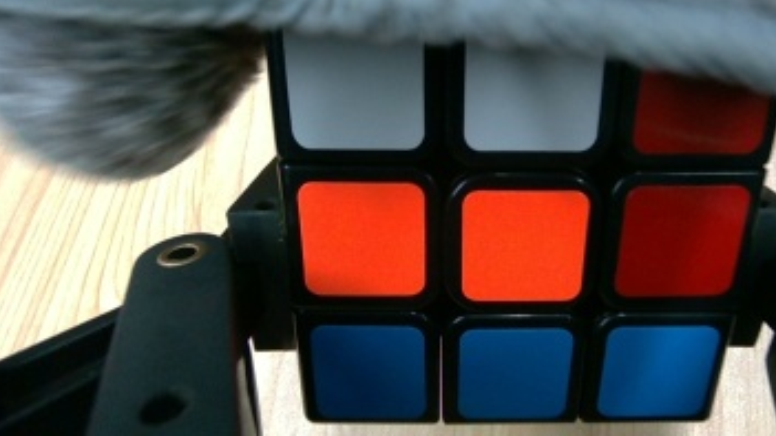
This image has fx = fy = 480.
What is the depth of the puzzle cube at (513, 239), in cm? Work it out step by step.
Physical size ≈ 6.3 cm
Edges: (286, 226), (745, 253)
Size in the image = √((745 - 286)² + (253 - 226)²) = 460 px
Distance = focal length × physical size / size in the image = 480 × 6.3 / 460 = 6.6 cm
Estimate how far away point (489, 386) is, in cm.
7.1
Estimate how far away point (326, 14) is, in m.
0.06
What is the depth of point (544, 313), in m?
0.07
